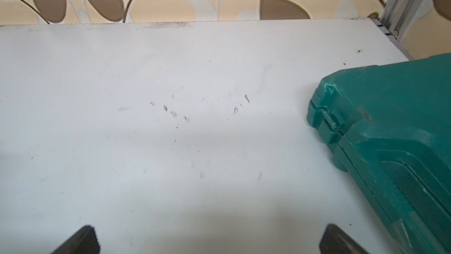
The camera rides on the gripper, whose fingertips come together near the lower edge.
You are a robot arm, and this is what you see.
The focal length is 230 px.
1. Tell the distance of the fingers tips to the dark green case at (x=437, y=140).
Approximately 18.0 cm.
